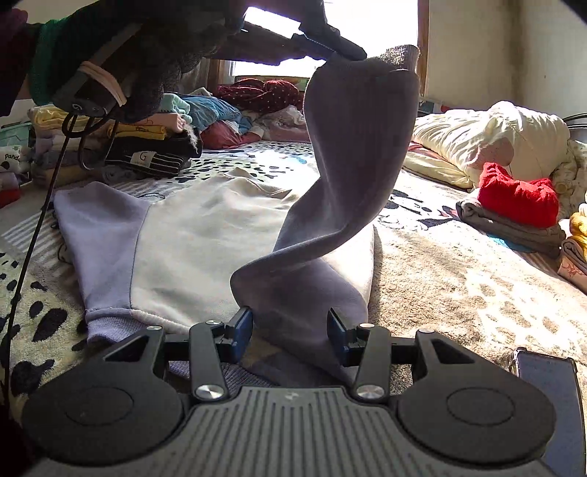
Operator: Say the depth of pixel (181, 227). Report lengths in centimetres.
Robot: About 28.5 centimetres.
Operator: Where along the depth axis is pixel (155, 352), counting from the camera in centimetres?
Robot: About 7.1 centimetres.
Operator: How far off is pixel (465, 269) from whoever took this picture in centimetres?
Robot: About 27.6 centimetres.
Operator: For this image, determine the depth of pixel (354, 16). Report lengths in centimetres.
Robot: About 130.9 centimetres.
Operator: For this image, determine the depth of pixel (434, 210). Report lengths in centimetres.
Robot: About 47.5 centimetres.
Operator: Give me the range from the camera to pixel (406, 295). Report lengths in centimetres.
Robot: About 21.9 centimetres.
